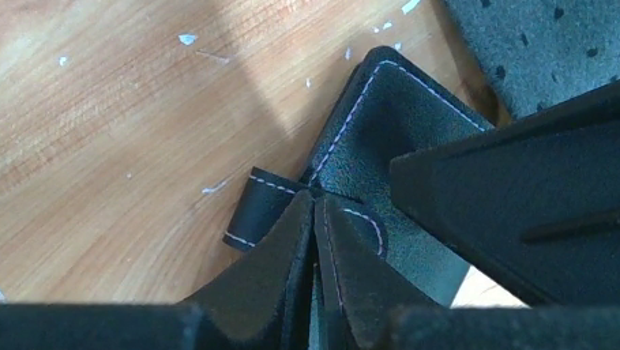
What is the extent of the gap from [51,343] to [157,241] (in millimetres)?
121

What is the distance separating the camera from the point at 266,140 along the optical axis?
160mm

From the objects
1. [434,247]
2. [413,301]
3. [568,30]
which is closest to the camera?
[413,301]

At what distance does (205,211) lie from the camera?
6.18 inches

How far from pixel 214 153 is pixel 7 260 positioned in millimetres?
54

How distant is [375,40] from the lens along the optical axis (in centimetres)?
16.8

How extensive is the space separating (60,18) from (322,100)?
72mm

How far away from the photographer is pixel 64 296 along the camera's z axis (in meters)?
0.14

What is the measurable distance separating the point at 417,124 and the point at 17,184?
0.10 m

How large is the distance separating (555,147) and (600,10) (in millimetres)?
109

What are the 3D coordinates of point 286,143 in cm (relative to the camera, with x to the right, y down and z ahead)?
(-0.6, -0.9, 16.4)

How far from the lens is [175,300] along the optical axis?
6.33 inches

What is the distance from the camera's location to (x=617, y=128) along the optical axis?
0.11 meters

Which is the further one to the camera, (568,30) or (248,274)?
(568,30)

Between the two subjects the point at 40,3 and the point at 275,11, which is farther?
the point at 275,11

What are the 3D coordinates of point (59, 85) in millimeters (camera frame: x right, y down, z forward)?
(-55, -20, 128)

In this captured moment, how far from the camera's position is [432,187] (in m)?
0.13

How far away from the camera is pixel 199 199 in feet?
0.51

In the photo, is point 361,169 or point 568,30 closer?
point 361,169

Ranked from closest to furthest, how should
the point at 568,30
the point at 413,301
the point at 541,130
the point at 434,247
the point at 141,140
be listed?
the point at 413,301
the point at 541,130
the point at 141,140
the point at 434,247
the point at 568,30

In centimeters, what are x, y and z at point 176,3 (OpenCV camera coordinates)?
(-3.1, -4.0, 13.5)

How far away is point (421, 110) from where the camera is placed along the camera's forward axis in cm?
16.3

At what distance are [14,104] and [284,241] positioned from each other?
0.215 feet
